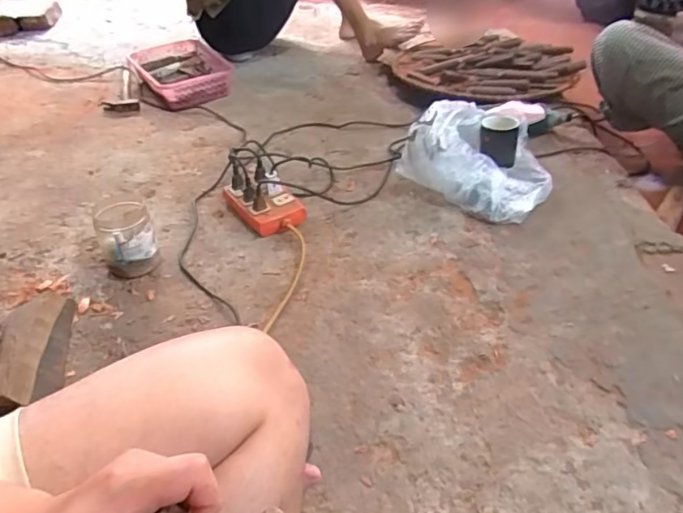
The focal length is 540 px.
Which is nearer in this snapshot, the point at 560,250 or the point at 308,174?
the point at 560,250

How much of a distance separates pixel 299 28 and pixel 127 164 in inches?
37.06

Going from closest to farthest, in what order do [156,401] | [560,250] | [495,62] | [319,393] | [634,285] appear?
[156,401] < [319,393] < [634,285] < [560,250] < [495,62]

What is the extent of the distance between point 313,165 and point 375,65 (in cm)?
62.6

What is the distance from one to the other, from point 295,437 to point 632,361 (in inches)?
20.76

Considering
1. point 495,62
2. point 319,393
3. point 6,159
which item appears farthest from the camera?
point 495,62

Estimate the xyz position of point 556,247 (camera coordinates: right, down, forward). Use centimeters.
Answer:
(37.9, -1.5, 96.2)

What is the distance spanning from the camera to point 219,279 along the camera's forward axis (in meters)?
0.941

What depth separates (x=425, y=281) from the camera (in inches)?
36.55

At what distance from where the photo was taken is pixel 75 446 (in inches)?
16.32

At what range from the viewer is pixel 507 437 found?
0.700 m

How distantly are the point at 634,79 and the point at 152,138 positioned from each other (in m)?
1.096

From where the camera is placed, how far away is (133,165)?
1.246 m

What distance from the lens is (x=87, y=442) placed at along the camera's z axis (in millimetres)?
416

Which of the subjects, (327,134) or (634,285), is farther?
(327,134)

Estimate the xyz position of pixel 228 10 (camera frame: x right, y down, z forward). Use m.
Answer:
(-0.329, -0.714, 1.585)

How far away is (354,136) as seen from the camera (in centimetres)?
133.5

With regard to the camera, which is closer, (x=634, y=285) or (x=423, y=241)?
(x=634, y=285)

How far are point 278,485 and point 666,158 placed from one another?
49.49 inches

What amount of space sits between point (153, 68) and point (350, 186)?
0.780 metres

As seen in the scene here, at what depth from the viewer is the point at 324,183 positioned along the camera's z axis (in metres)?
1.179

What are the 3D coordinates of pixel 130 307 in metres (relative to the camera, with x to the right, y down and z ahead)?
(-0.346, 0.083, 0.891)

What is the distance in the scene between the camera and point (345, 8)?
1599 millimetres
